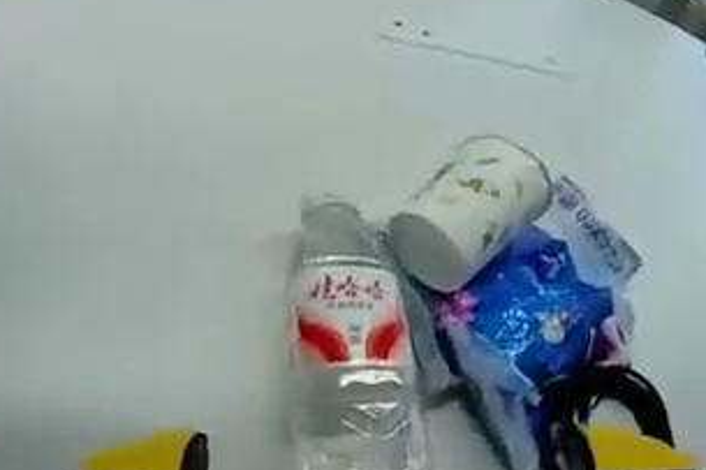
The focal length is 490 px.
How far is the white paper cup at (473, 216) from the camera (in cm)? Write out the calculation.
Physical size ≈ 5.3 cm
Edges: (433, 176), (504, 247)
Size in the image = √((504 − 433)² + (247 − 176)²) = 100 px
Distance from the camera = focal length × physical size / size in the image = 490 × 5.3 / 100 = 26.0 cm
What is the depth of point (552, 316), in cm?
28.4
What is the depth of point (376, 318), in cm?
20.0
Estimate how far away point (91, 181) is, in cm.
25.3
